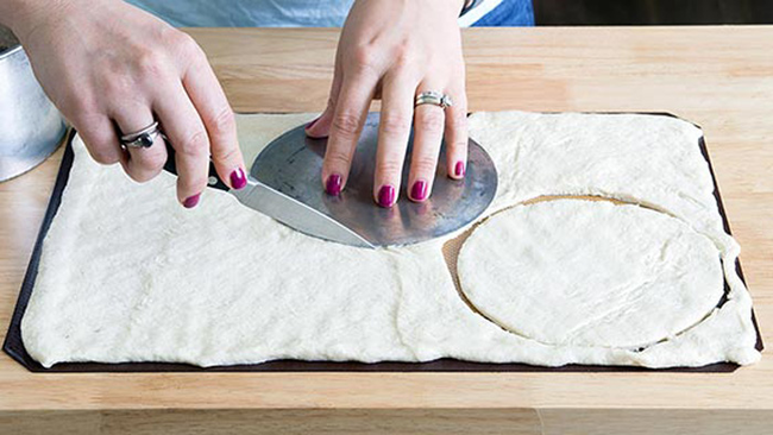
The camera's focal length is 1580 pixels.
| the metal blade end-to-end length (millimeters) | 93 |
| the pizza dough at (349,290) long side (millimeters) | 405 |
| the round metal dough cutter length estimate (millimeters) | 147 |
